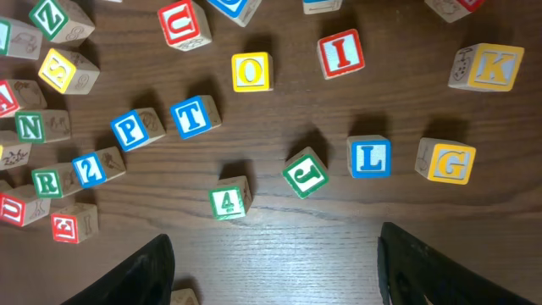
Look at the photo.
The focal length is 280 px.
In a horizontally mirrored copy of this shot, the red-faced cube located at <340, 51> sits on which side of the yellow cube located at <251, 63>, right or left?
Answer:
left
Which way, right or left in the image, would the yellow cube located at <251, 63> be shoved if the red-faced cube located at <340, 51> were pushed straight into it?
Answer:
left
